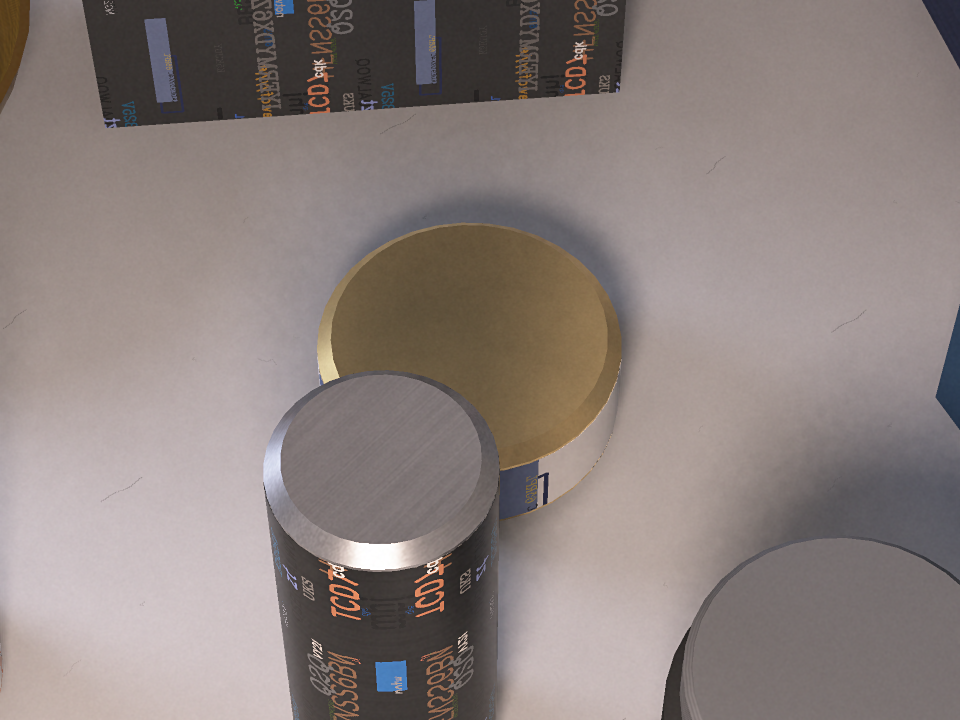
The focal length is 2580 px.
[INFO] the can @ (386, 550) depth value: 56 cm.
[INFO] the surface at (705, 500) ↔ the can @ (386, 550) distance: 18 cm.
[INFO] depth to the surface at (433, 75): 80 cm.
[INFO] farther from viewpoint the surface at (460, 523) vs the surface at (631, 66): The surface at (631, 66).
[INFO] the surface at (153, 643) camera distance: 70 cm.
[INFO] closer one (the surface at (807, 656), the surface at (705, 500)): The surface at (807, 656).
[INFO] viewer distance to the surface at (21, 334): 76 cm.
